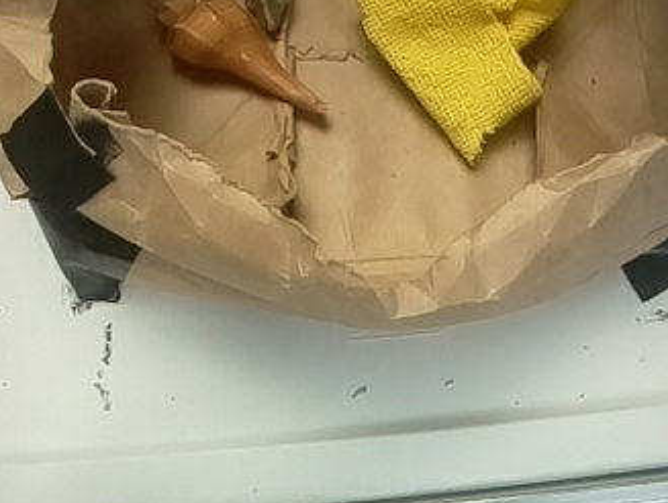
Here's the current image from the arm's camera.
From the viewpoint of this photo, point <597, 428> is 28 centimetres away.
The estimated distance from point <505, 432> to point <583, 119> is 14 centimetres.
The scene depth at point <505, 432> is 28 centimetres.
Measured in 3D, the distance from point <293, 426> to point <260, 465> is 2 centimetres.
The scene depth at point <101, 54> is 30 centimetres.
Point <293, 426> lies at roughly 28 centimetres from the camera.
Along the camera's viewing axis, point <260, 465> is 28 centimetres out.
From the viewpoint of this photo, point <583, 119> is 29 centimetres away.
